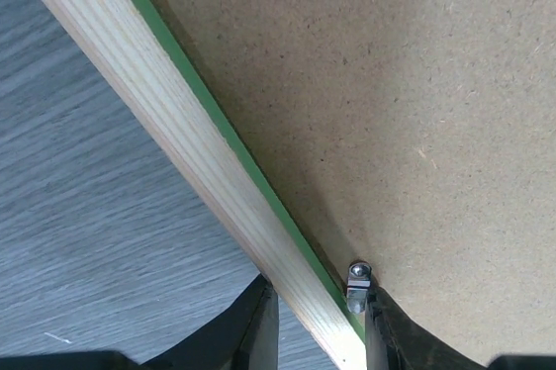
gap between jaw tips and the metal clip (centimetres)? Roughly 1.7 centimetres.
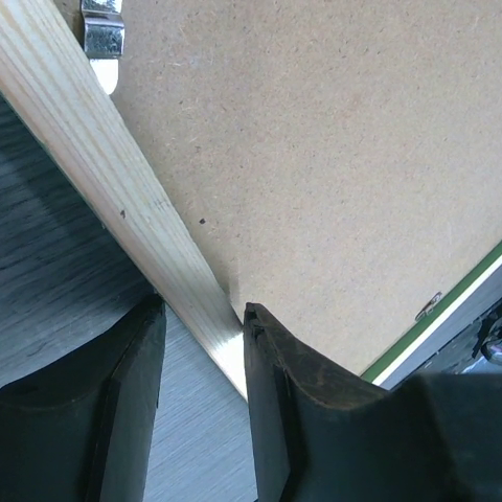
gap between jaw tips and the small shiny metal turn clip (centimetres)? Roughly 8.3 centimetres.
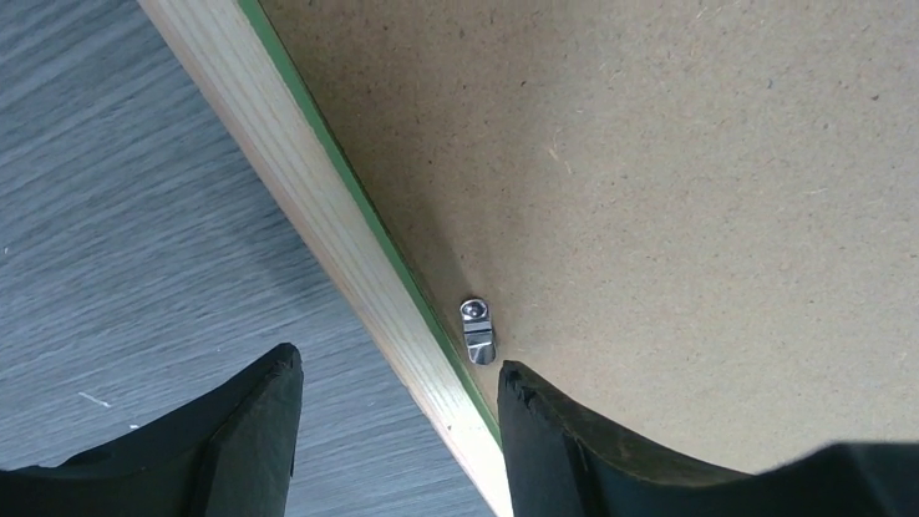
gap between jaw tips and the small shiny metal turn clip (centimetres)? Roughly 2.3 centimetres.
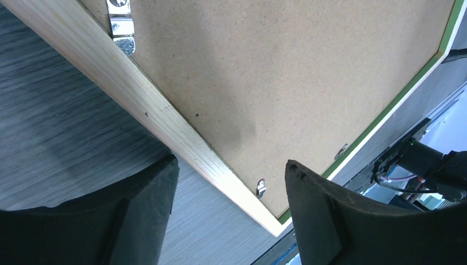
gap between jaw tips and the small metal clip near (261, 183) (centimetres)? Roughly 8.5 centimetres.
